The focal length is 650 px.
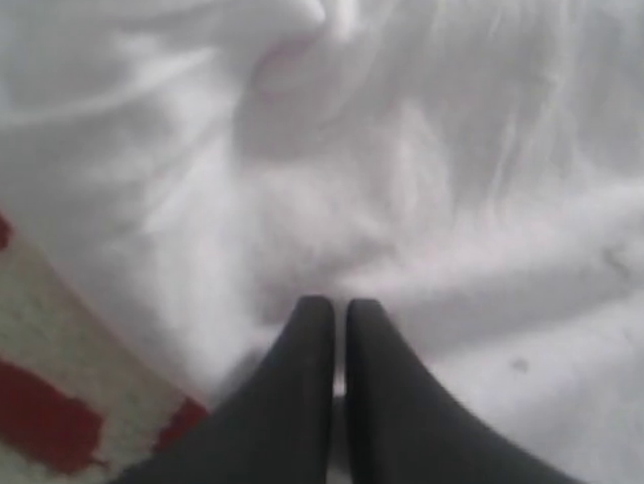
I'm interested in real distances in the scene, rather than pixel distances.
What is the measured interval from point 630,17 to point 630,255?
6.1cm

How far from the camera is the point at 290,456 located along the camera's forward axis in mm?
67

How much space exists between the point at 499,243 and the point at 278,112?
0.191 feet

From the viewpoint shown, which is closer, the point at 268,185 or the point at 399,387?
the point at 399,387

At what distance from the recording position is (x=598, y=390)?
5.93 inches

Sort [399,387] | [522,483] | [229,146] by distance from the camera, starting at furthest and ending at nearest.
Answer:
[229,146] → [399,387] → [522,483]

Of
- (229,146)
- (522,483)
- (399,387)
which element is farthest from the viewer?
(229,146)

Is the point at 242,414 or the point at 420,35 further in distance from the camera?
the point at 420,35

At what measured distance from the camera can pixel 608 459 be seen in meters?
0.149

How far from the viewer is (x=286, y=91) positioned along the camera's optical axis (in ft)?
0.461

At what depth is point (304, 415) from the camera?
0.077 m

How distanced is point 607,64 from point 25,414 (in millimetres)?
152

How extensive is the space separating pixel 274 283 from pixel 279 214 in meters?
0.014

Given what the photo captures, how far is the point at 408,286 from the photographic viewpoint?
140 mm

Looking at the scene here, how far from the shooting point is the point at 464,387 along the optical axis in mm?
142

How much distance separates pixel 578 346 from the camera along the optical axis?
151 millimetres

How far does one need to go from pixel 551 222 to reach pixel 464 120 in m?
0.032

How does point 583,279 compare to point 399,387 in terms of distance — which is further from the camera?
point 583,279

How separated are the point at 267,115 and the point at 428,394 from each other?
7.9 cm

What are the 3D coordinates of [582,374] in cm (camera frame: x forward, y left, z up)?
(14.9, -5.9, -3.0)

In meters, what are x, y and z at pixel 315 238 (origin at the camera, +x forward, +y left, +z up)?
(0.137, 0.001, 0.001)

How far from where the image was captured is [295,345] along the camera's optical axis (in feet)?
0.314

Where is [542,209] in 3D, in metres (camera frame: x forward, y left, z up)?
(0.153, -0.052, 0.008)
